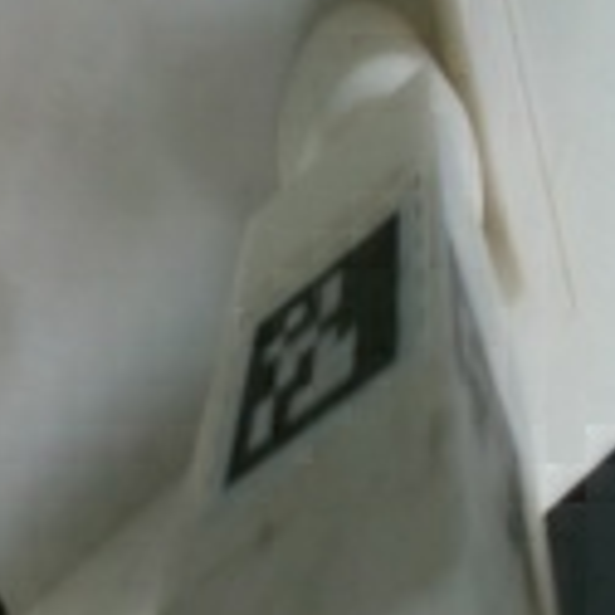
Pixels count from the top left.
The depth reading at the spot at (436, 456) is 6.9 centimeters.
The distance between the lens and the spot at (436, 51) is 15.0 centimeters.
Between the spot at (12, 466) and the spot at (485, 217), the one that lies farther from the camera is the spot at (12, 466).
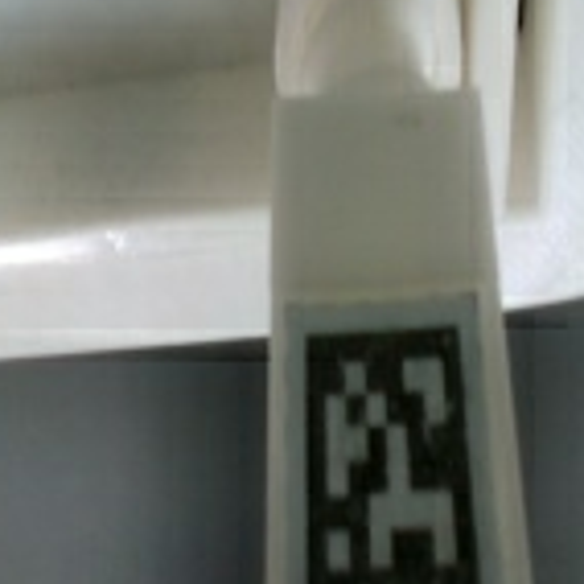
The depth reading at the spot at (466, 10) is 11.0 centimeters.
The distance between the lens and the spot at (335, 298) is 8.4 centimeters.
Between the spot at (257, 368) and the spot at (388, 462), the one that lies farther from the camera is the spot at (257, 368).
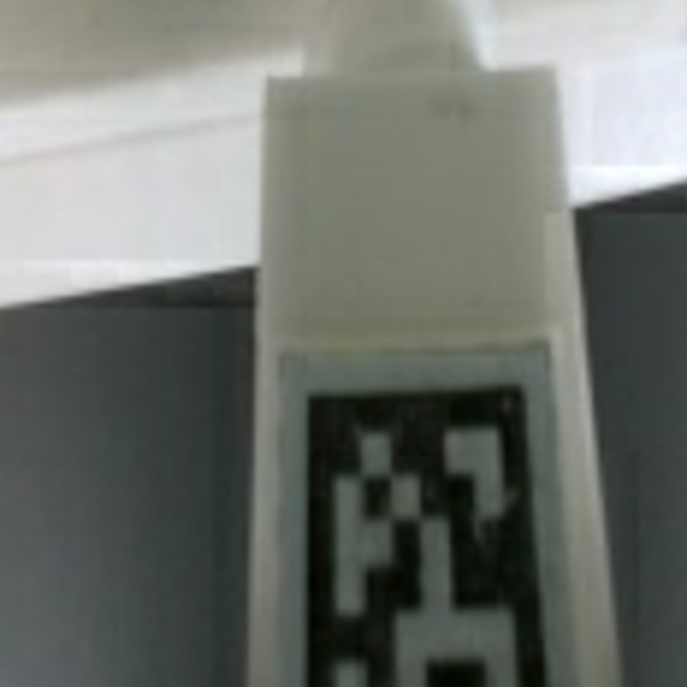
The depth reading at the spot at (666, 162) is 16.0 centimeters.
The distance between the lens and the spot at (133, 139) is 16.3 centimeters.
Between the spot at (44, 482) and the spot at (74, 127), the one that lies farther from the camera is the spot at (44, 482).
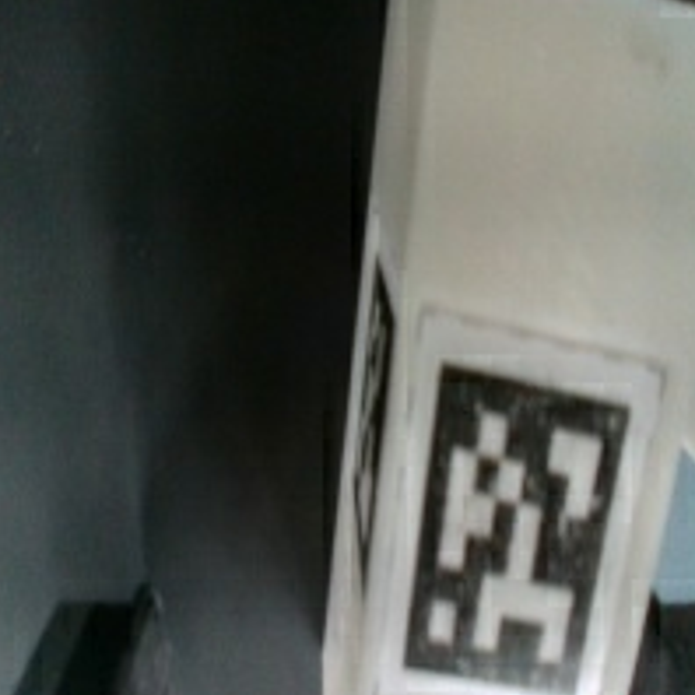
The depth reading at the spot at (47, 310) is 8.0 centimeters.
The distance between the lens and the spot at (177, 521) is 8.7 centimeters.
